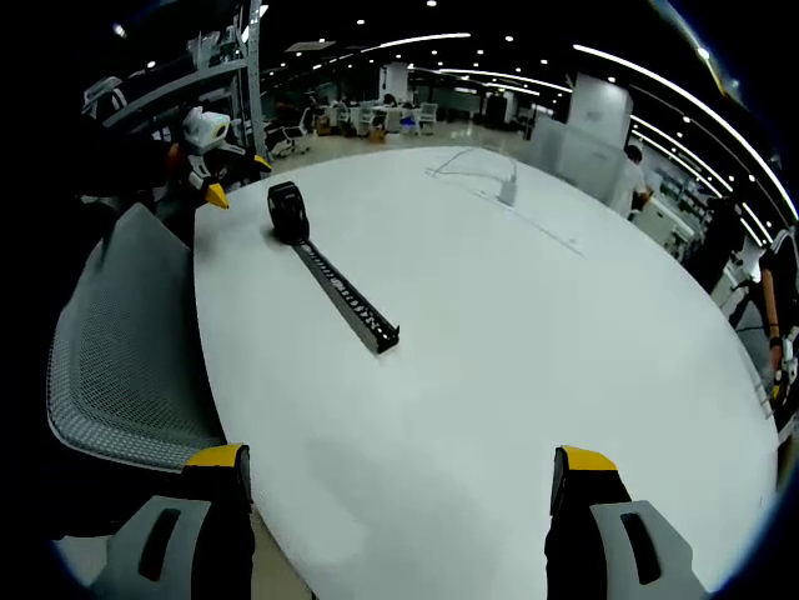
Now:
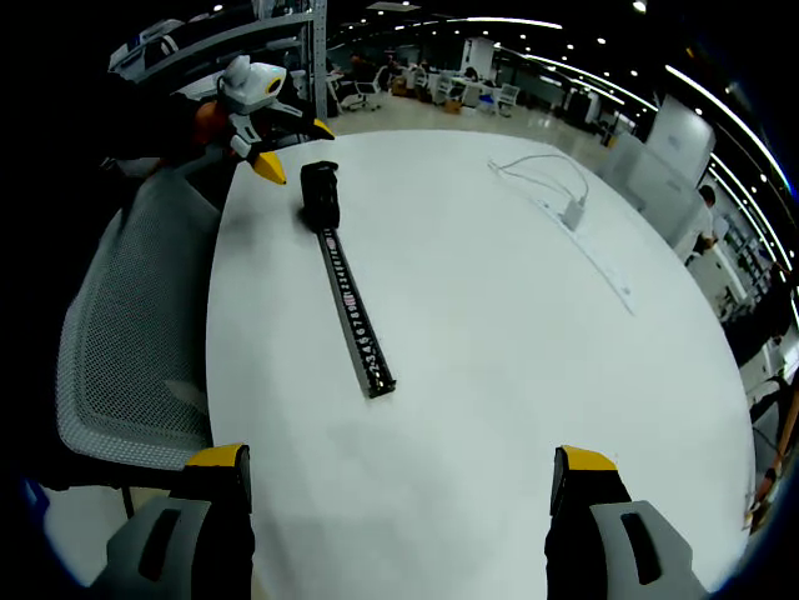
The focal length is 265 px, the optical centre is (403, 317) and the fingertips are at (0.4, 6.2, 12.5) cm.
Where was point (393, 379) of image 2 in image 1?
[395, 329]
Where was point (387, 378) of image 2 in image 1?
[390, 329]
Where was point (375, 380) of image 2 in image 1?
[379, 335]
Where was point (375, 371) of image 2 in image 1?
[377, 328]
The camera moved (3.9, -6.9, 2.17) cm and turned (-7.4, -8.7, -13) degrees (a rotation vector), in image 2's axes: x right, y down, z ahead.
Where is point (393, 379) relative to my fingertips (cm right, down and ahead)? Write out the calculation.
In image 1: (395, 329)
Lens distortion: small
With the camera's turn undone = (395, 329) rotated by (7.4, 8.7, 13) degrees = (437, 297)
Disparity in y = 297 - 379 = -82 px
Pixels from centre = 297 - 317 = -20 px
Depth = (focal length * move down - pixels from centre * move ahead) / disparity = (265 * (-6.9) - (-20) * 2.17) / (-82) = (-1828.5 - (-43.4)) / (-82) = -1785.1 / (-82) = 21.8 cm
Right of the camera = (x - centre x) * depth / focal length = (393 - 403) * 21.8 / 265 = -0.8 cm
Down from the camera = (y - centre y) * depth / focal length = (379 - 317) * 21.8 / 265 = 5.1 cm
Offset = (right, down, depth) - fingertips = (-0.8, 5.1, 21.8) - (0.4, 6.2, 12.5) = (-1.2, -1.1, 9.3) cm
Would the fingertips close on that exact spot? no
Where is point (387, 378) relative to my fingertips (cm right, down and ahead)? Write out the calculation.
In image 1: (390, 329)
Lens distortion: small
With the camera's turn undone = (390, 329) rotated by (7.4, 8.7, 13) degrees = (432, 296)
Disparity in y = 296 - 378 = -82 px
Pixels from centre = 296 - 317 = -21 px
Depth = (focal length * move down - pixels from centre * move ahead) / disparity = (265 * (-6.9) - (-21) * 2.17) / (-82) = (-1828.5 - (-45.57)) / (-82) = -1782.93 / (-82) = 21.7 cm
Right of the camera = (x - centre x) * depth / focal length = (387 - 403) * 21.7 / 265 = -1.3 cm
Down from the camera = (y - centre y) * depth / focal length = (378 - 317) * 21.7 / 265 = 5.0 cm
Offset = (right, down, depth) - fingertips = (-1.3, 5.0, 21.7) - (0.4, 6.2, 12.5) = (-1.7, -1.2, 9.2) cm
Would the fingertips close on that exact spot? no
